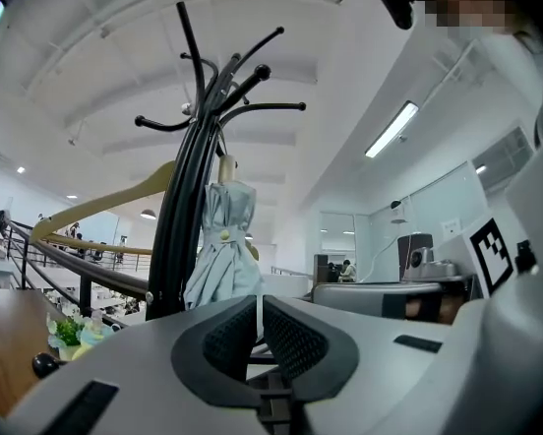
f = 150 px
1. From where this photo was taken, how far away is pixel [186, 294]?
0.13 m
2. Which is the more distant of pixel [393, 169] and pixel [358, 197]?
pixel [358, 197]
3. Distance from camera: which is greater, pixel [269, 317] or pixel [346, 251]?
pixel [346, 251]
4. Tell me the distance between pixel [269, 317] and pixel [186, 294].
0.10 m
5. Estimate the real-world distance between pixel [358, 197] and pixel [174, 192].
3.91 m
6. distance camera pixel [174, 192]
0.15 m
